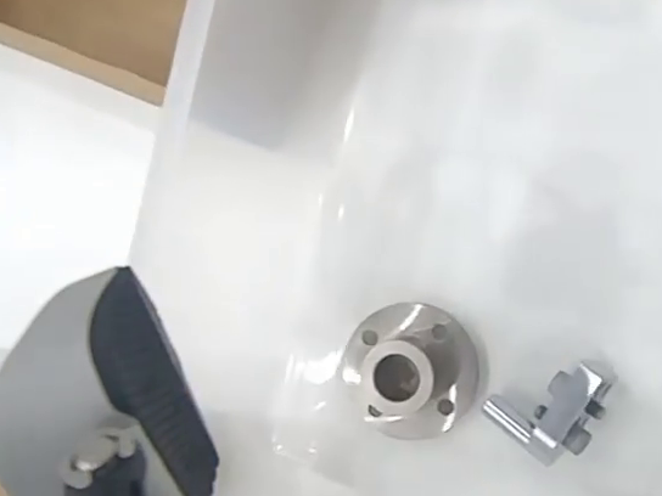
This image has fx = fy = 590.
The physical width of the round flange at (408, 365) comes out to 53 millimeters.
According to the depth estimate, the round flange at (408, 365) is 237 millimeters from the camera.
